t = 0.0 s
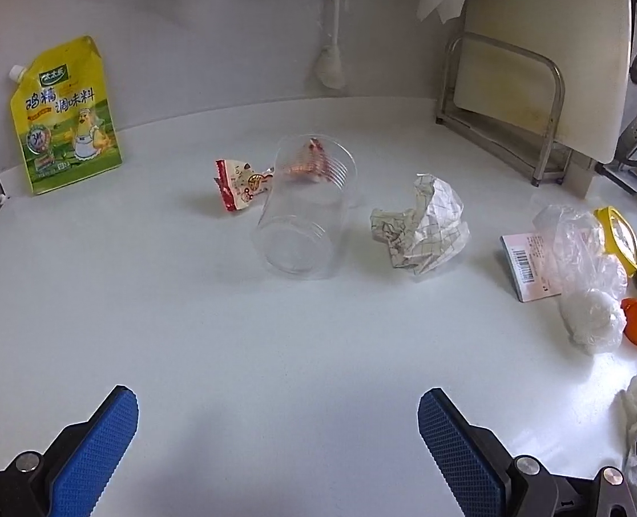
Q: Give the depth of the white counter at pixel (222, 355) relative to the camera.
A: ~18.3 cm
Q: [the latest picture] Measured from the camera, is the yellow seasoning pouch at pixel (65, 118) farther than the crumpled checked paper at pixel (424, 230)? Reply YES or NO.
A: YES
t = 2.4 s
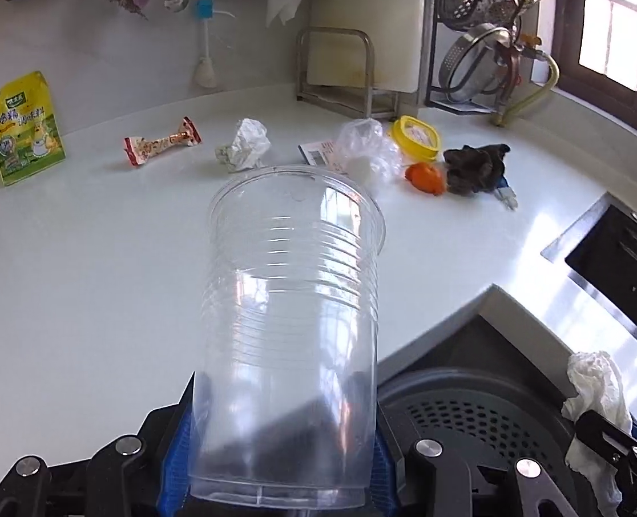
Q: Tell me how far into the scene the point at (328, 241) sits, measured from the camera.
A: ~10.3 cm
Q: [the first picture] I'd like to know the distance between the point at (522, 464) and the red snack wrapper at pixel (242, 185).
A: ~27.2 cm
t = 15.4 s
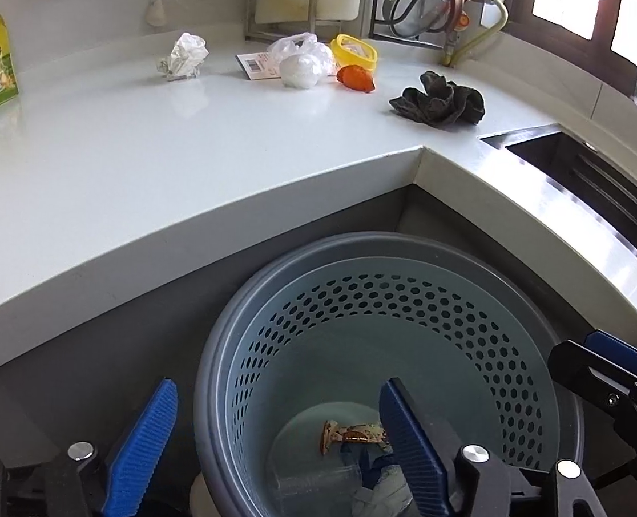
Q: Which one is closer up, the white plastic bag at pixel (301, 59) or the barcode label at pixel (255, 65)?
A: the white plastic bag
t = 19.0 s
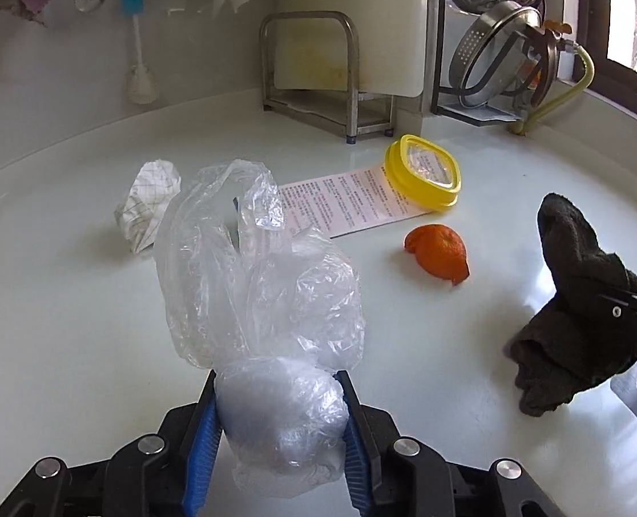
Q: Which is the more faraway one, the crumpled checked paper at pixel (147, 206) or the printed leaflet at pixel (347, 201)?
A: the printed leaflet
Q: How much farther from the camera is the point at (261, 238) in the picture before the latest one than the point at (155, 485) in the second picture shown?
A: 15.4 cm
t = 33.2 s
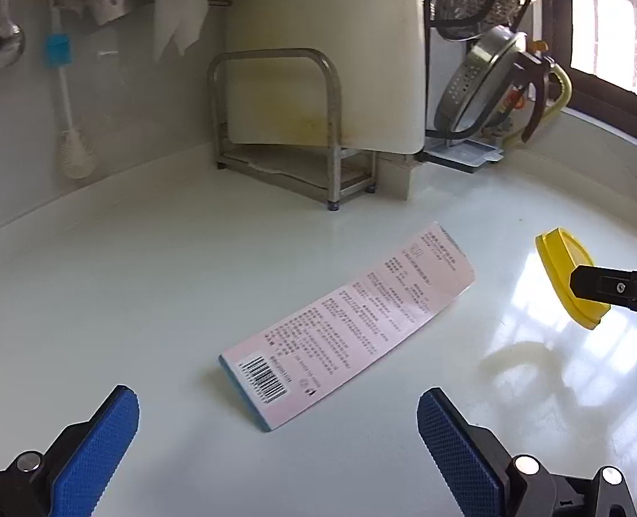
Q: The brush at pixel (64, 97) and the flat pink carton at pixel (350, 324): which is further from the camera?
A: the brush
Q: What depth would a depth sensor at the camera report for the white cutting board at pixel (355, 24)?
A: ~27.9 cm
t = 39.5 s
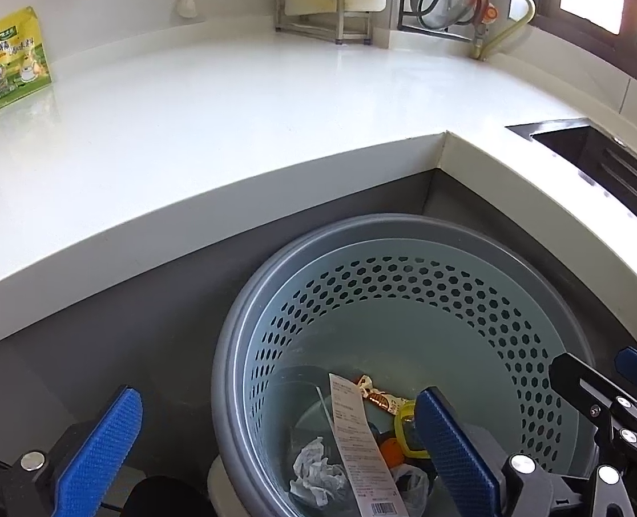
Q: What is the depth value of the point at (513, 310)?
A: ~27.1 cm
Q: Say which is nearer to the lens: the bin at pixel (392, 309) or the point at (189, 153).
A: the point at (189, 153)
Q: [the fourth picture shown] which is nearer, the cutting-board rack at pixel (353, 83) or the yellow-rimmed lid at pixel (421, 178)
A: the yellow-rimmed lid
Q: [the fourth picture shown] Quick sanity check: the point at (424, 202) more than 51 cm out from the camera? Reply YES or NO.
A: NO
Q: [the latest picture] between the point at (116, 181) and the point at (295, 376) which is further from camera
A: the point at (295, 376)
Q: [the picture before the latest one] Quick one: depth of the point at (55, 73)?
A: ~27.1 cm
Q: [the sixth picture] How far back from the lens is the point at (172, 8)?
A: ~52.3 cm
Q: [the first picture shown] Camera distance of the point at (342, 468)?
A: ~13.9 cm
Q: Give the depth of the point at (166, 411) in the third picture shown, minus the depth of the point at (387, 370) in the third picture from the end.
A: -7.9 cm
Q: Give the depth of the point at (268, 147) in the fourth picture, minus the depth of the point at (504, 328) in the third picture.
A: 14.3 cm
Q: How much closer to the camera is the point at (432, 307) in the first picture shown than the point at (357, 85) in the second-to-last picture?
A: 7.8 cm
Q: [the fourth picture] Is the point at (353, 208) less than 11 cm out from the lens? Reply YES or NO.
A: NO
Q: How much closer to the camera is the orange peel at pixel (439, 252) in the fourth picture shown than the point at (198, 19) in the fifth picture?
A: 8.3 cm
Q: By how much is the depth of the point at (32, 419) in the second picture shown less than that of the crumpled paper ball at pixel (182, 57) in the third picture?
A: 20.0 cm
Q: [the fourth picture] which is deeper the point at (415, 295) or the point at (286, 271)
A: the point at (415, 295)
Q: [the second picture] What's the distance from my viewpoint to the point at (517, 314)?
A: ~25.6 cm
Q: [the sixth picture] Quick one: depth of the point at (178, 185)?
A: ~17.6 cm
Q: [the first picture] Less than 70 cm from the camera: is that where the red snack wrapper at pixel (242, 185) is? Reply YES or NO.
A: YES
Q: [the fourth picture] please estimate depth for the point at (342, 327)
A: ~11.5 cm
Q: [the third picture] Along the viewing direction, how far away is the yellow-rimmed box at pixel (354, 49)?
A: ~44.3 cm
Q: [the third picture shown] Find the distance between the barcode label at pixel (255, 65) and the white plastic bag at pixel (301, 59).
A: ~8.3 cm
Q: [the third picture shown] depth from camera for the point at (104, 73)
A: ~43.4 cm
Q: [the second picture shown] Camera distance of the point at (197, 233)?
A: ~30.0 cm
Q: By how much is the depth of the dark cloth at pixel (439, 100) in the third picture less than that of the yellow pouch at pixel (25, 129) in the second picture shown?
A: 10.3 cm
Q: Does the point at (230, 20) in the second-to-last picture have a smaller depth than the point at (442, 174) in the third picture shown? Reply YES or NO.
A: NO
